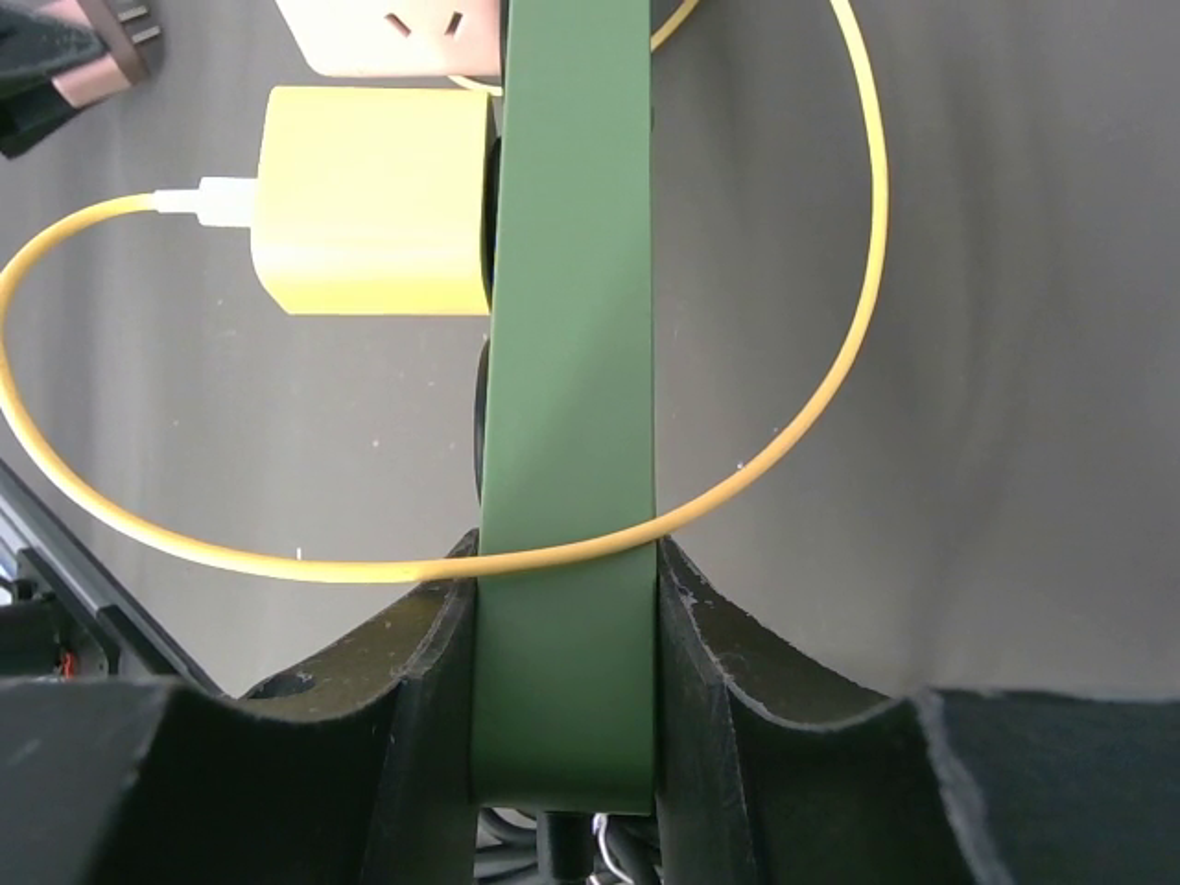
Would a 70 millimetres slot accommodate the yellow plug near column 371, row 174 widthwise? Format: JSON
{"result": true}
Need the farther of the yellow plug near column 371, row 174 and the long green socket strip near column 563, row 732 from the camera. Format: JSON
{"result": "yellow plug"}
